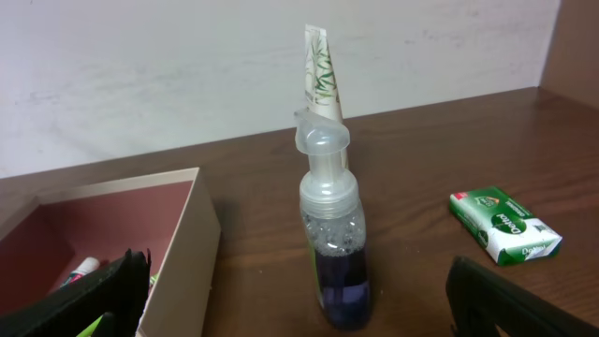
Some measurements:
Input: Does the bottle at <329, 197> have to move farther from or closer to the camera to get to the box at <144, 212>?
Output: Farther
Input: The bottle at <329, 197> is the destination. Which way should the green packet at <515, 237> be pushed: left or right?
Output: Left
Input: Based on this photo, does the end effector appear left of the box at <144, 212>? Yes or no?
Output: No
